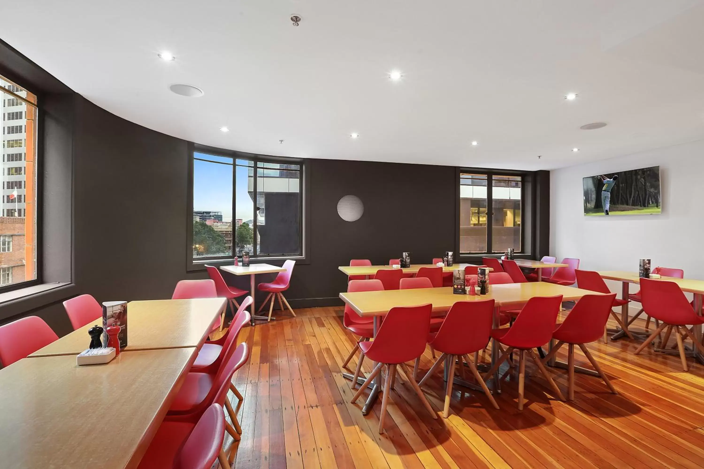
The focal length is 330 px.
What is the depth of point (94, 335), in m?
1.733
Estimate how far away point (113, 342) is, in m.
1.760
